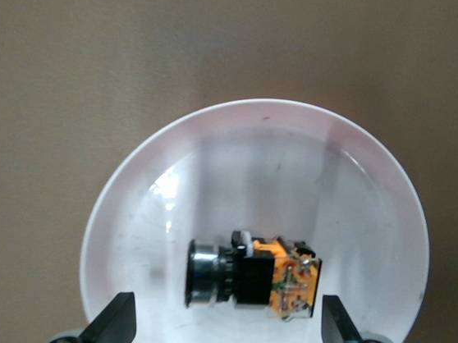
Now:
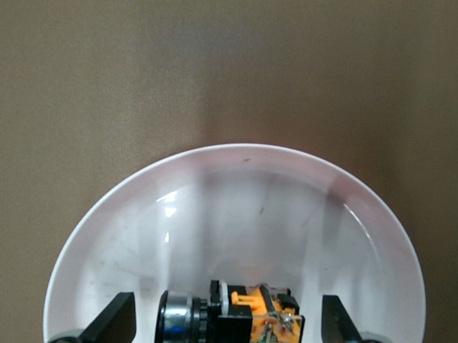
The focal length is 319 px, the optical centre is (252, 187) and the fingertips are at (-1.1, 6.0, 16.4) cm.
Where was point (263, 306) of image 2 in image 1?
[282, 251]
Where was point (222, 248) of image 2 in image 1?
[242, 202]
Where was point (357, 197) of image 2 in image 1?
[364, 151]
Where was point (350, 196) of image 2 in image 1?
[357, 150]
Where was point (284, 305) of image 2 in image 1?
[301, 252]
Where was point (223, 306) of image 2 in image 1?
[247, 249]
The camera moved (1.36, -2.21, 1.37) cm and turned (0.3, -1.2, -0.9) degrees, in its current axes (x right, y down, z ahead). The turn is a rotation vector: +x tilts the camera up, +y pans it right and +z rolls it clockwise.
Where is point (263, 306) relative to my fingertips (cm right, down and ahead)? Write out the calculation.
Same point in image 1: (282, 251)
Lens distortion: small
With the camera's turn undone = (282, 251) rotated by (-0.3, 1.2, 0.9) degrees = (288, 253)
Disparity in y = 253 - 306 = -53 px
Pixels from centre = 253 - 187 = 66 px
Depth = (focal length · move down - pixels from centre · move ahead) / disparity = (319 · (-2.21) - 66 · 1.37) / (-53) = (-704.99 - 90.42) / (-53) = -795.41 / (-53) = 15.0 cm
Right of the camera = (x - centre x) · depth / focal length = (263 - 252) · 15.0 / 319 = 0.5 cm
Down from the camera = (y - centre y) · depth / focal length = (306 - 187) · 15.0 / 319 = 5.6 cm
Offset = (right, down, depth) - fingertips = (0.5, 5.6, 15.0) - (-1.1, 6.0, 16.4) = (1.6, -0.4, -1.4) cm
Between the fingers? yes
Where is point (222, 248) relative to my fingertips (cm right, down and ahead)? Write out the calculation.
Same point in image 1: (242, 202)
Lens distortion: small
With the camera's turn undone = (242, 202) rotated by (-0.3, 1.2, 0.9) degrees = (248, 204)
Disparity in y = 204 - 248 = -44 px
Pixels from centre = 204 - 187 = 17 px
Depth = (focal length · move down - pixels from centre · move ahead) / disparity = (319 · (-2.21) - 17 · 1.37) / (-44) = (-704.99 - 23.29) / (-44) = -728.28 / (-44) = 16.6 cm
Right of the camera = (x - centre x) · depth / focal length = (222 - 252) · 16.6 / 319 = -1.6 cm
Down from the camera = (y - centre y) · depth / focal length = (248 - 187) · 16.6 / 319 = 3.2 cm
Offset = (right, down, depth) - fingertips = (-1.6, 3.2, 16.6) - (-1.1, 6.0, 16.4) = (-0.5, -2.8, 0.2) cm
Between the fingers? no
